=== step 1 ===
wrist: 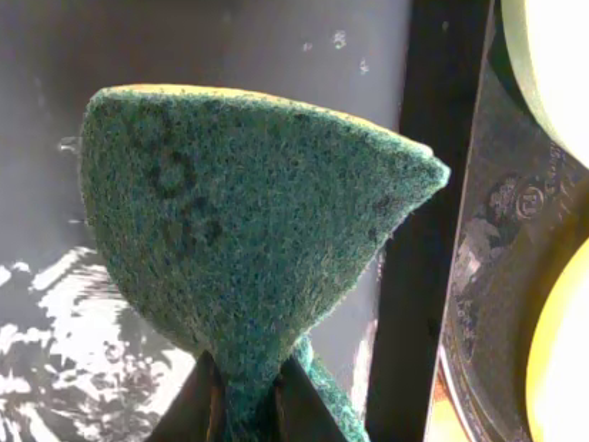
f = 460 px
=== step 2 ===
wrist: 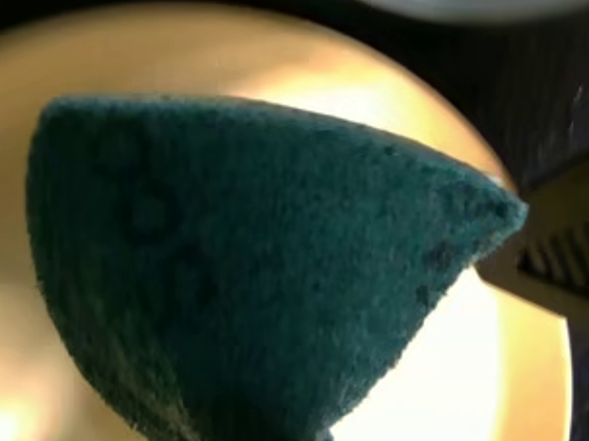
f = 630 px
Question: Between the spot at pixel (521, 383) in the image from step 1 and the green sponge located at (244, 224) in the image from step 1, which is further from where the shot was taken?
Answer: Checking the green sponge located at (244, 224) in the image from step 1 against the spot at pixel (521, 383) in the image from step 1, the farther from the camera turns out to be the spot at pixel (521, 383) in the image from step 1.

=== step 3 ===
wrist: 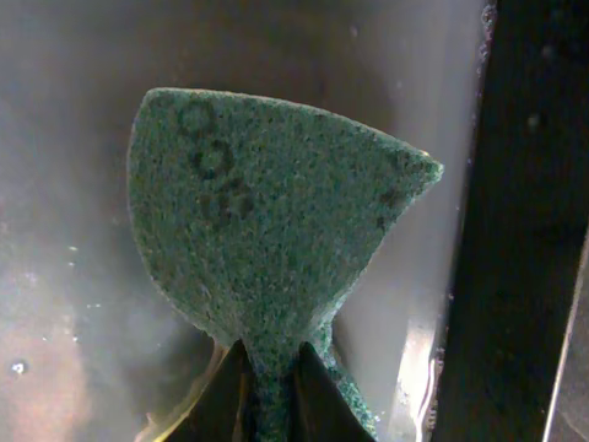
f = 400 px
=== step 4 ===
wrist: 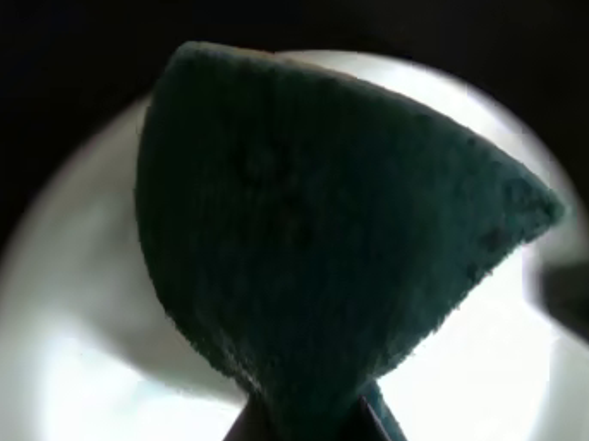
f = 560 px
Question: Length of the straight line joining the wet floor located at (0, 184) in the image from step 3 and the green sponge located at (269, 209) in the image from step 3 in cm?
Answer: Measured in 3D, the distance from the wet floor located at (0, 184) in the image from step 3 to the green sponge located at (269, 209) in the image from step 3 is 7.7 cm.

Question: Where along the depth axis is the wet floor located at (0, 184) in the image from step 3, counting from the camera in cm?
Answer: The wet floor located at (0, 184) in the image from step 3 sits 10.3 cm from the camera.

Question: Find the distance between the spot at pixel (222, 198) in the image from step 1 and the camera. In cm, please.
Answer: In camera coordinates, the spot at pixel (222, 198) in the image from step 1 has a depth of 7.9 cm.

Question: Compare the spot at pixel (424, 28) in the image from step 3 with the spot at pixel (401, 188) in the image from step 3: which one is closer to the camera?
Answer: Of the spot at pixel (424, 28) in the image from step 3 and the spot at pixel (401, 188) in the image from step 3, the shallower in depth is the spot at pixel (401, 188) in the image from step 3.

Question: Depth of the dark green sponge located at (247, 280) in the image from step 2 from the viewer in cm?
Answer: The range from the camera to the dark green sponge located at (247, 280) in the image from step 2 is 7.8 cm.

